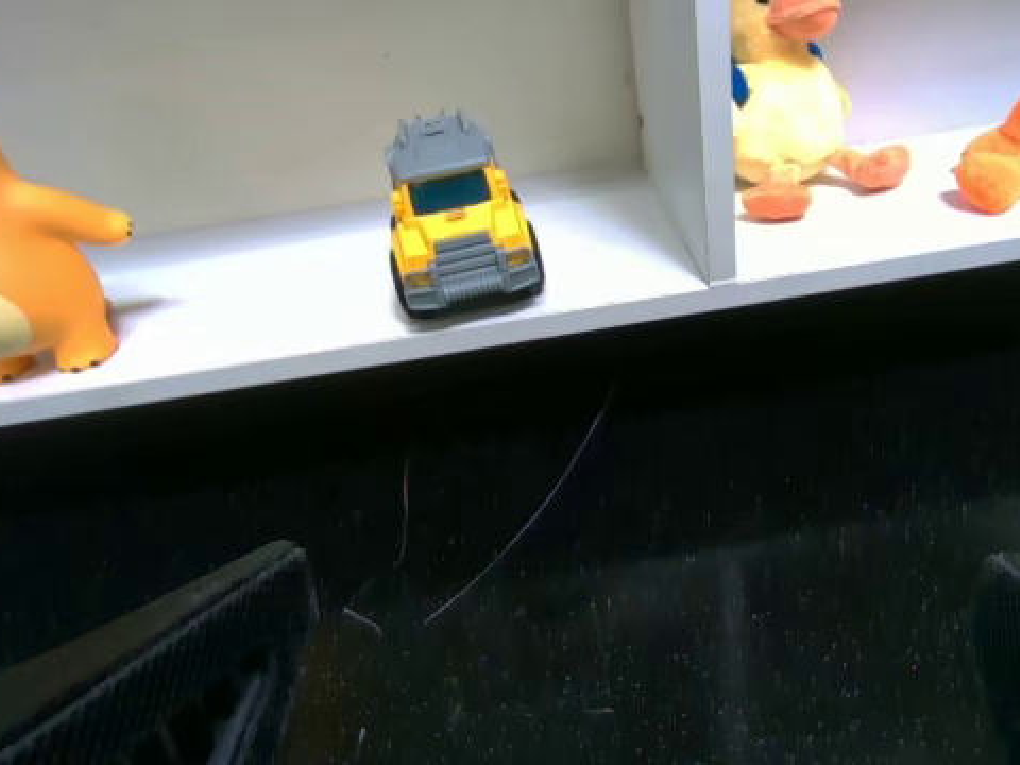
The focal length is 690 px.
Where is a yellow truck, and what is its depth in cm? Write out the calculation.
Position in the image: (466, 243)
Opposite edges: (391, 223), (516, 198)
Apparent size = sqrt((516 - 391)**2 + (223 - 198)**2) = 127 px
True size ~ 5.4 cm
Depth = focal length * true size / apparent size = 690 * 5.4 / 127 = 29.3 cm
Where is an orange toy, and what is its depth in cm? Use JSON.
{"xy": [22, 304], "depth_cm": 28.2}
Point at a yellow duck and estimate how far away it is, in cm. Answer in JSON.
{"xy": [791, 103], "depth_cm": 34.2}
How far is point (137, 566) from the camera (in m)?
0.339
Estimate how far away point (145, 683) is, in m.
0.067
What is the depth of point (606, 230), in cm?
36.2
